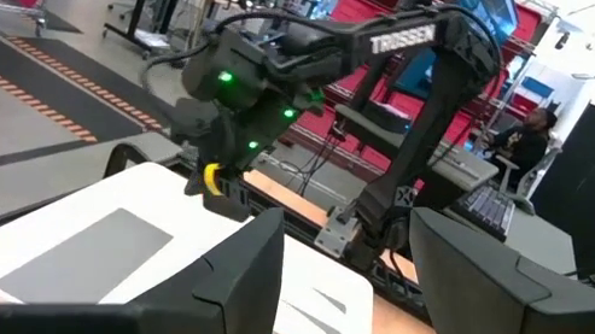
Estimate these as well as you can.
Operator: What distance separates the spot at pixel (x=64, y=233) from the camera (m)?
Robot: About 0.46 m from the camera.
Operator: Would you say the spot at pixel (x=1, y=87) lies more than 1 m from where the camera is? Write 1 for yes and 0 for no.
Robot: 1
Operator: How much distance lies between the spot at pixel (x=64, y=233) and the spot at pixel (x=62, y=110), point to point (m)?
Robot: roughly 2.33 m
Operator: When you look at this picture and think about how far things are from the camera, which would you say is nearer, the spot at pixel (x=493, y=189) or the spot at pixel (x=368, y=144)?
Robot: The spot at pixel (x=368, y=144).
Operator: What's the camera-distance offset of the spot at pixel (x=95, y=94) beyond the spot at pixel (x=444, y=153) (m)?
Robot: by 1.58 m
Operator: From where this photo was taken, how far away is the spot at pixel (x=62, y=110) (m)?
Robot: Somewhere near 2.43 m.
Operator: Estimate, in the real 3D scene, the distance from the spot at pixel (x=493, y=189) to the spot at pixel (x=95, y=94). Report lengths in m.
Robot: About 2.65 m.
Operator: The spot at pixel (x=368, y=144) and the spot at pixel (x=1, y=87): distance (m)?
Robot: The distance is about 2.32 m.
